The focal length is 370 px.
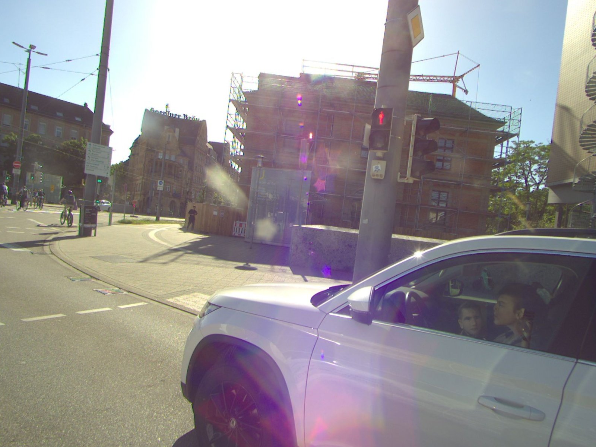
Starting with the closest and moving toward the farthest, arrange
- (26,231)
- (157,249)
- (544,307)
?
(544,307), (157,249), (26,231)

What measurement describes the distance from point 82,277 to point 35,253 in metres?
3.71

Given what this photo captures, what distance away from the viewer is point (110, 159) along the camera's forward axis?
16101mm

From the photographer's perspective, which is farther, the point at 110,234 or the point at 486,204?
the point at 486,204

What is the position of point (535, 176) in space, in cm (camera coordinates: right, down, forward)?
(3687, -707, 5617)

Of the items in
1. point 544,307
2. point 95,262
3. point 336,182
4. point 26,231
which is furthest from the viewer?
point 336,182

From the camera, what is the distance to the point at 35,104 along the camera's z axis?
7202 cm

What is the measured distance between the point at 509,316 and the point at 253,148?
28261 mm

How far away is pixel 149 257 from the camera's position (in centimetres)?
1165

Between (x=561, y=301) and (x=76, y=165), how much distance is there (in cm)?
7677

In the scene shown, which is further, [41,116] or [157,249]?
[41,116]

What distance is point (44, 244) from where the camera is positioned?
12476mm

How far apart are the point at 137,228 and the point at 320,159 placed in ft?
47.0

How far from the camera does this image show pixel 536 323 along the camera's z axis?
263 cm

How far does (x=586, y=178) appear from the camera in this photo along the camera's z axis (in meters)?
29.1

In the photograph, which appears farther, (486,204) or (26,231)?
(486,204)

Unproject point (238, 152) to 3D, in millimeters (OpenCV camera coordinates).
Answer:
(-4510, -5208, 28559)

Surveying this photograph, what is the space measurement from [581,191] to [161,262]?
1164 inches

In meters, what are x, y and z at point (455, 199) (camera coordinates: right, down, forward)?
(12.50, -1.85, 28.91)

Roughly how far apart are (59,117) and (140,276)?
262 ft

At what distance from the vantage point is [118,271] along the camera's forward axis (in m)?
8.91

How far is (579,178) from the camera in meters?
30.0

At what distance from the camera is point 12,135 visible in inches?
2396
